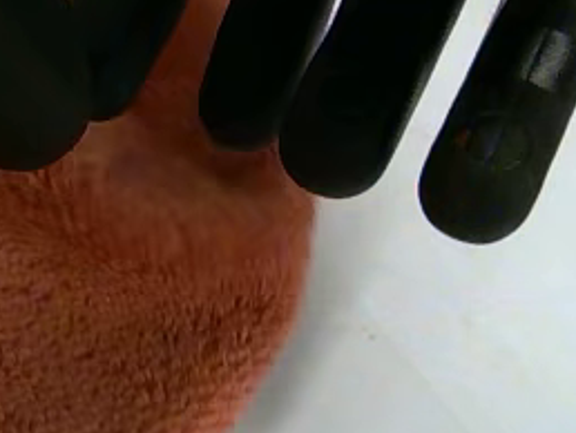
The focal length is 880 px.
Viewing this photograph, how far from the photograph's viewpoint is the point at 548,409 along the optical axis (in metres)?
0.225

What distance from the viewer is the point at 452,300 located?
226 millimetres

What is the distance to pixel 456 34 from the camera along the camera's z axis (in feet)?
1.000

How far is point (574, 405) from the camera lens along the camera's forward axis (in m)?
0.233

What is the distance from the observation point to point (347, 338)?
19.7cm

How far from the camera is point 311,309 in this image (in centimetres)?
19.6

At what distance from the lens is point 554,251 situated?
26.7 cm

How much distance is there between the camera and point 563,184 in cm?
29.2
